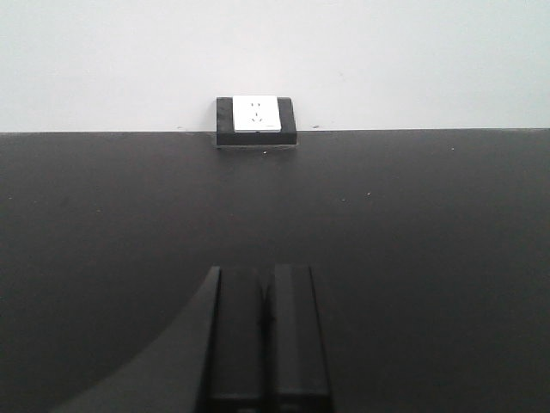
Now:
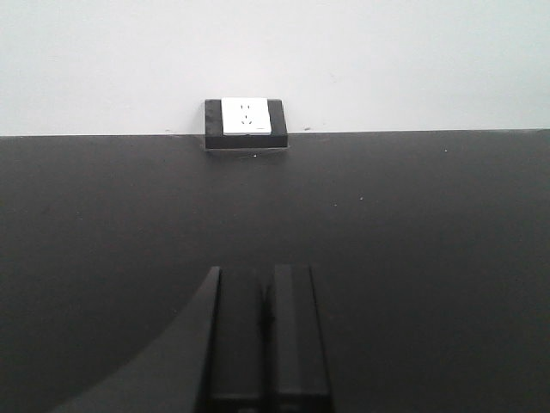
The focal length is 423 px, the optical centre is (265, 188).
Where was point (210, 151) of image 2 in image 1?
[221, 147]
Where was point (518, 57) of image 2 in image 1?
[526, 56]
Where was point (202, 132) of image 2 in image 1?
[213, 129]
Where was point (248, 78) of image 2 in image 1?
[259, 77]
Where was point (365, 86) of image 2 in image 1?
[374, 85]
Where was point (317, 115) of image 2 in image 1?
[326, 113]
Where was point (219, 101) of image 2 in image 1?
[230, 99]
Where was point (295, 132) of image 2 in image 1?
[304, 130]
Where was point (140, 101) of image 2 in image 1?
[153, 99]
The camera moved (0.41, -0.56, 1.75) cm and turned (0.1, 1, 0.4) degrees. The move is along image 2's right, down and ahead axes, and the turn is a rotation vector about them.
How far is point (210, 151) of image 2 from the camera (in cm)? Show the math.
In image 1: (221, 147)
Lens distortion: small
Corrected for the turn = (221, 147) rotated by (-0.1, -1, -0.4) degrees = (213, 148)
Disparity in x = 213 - 210 = 3 px, too small to triangulate
Depth by eye ~ 74.0 cm
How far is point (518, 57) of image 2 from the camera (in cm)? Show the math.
In image 1: (526, 56)
Lens distortion: small
Corrected for the turn = (526, 56) rotated by (-0.1, -1, -0.4) degrees = (515, 56)
Disparity in x = 515 - 518 = -3 px, too small to triangulate
Depth by eye ~ 86.1 cm
